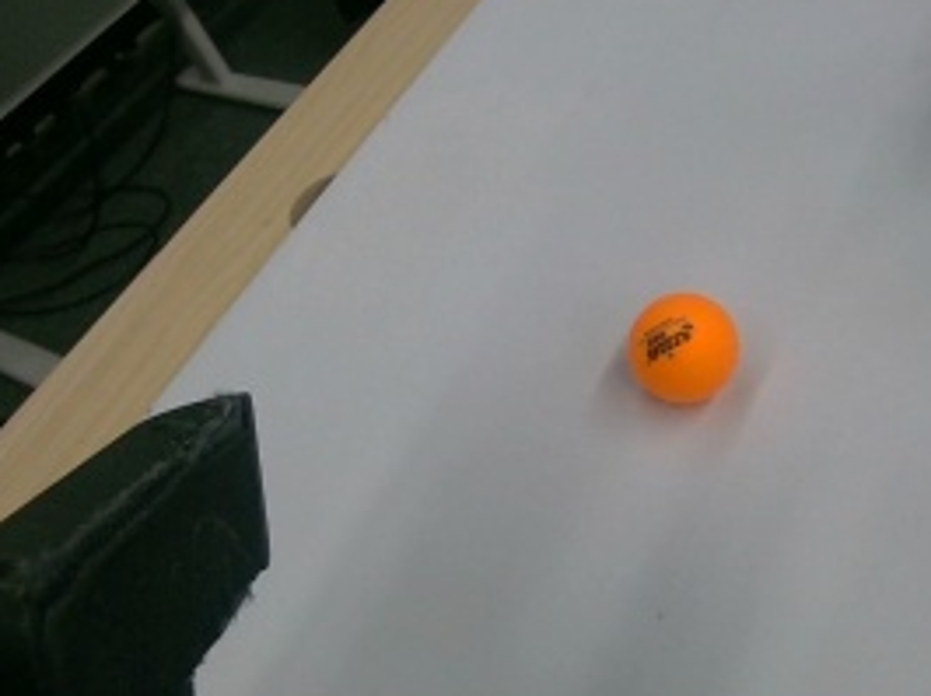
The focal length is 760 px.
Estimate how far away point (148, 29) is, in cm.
187.3
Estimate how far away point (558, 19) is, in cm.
44.4
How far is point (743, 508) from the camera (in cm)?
26.8
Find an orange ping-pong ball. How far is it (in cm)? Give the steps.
Pixel: (684, 334)
Edge pixels: (628, 349), (736, 349)
Apparent size = 736 − 628 = 108 px
Actual size ≈ 3.8 cm
Depth = focal length × actual size ÷ apparent size = 760 × 3.8 ÷ 108 = 26.7 cm
